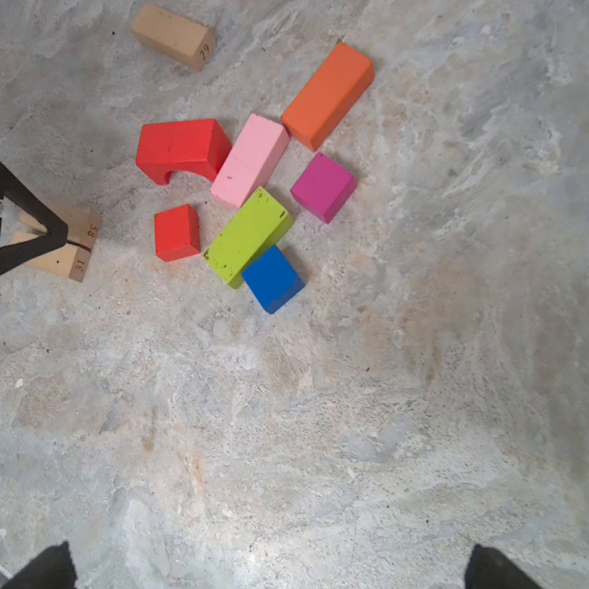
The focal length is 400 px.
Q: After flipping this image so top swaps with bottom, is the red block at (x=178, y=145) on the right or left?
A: left
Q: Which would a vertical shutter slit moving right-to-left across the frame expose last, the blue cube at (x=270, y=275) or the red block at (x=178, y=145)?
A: the red block
